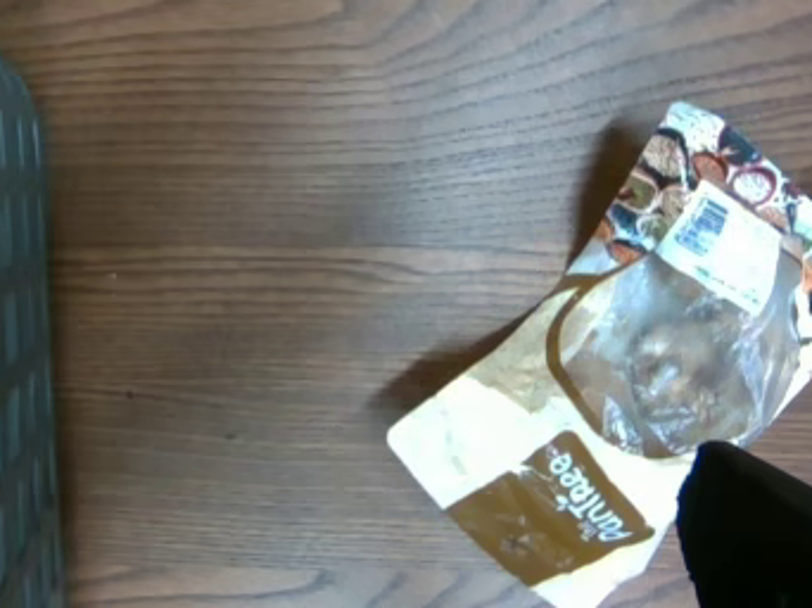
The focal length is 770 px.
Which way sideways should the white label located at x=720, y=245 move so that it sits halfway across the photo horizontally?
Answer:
left
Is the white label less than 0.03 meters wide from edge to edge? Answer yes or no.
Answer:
No
